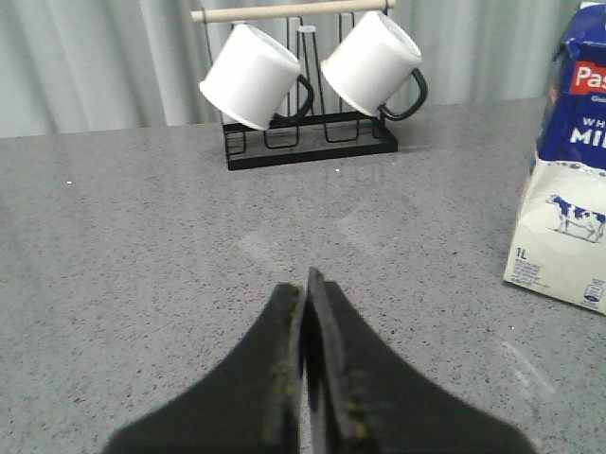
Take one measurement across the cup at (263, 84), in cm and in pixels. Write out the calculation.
Actual size ≈ 12.3 cm
Edge pixels: (217, 57), (307, 110)
Size in pixels = √((307 − 217)² + (110 − 57)²) = 104 px
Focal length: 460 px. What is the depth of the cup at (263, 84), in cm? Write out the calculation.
Depth = focal length × actual size ÷ size in pixels = 460 × 12.3 ÷ 104 = 54.4 cm
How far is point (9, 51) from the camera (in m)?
0.656
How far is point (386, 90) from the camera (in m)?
0.545
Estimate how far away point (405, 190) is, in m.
0.524
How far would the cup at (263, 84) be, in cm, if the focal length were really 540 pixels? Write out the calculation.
Depth = focal length × actual size ÷ size in pixels = 540 × 12.3 ÷ 104 = 63.9 cm
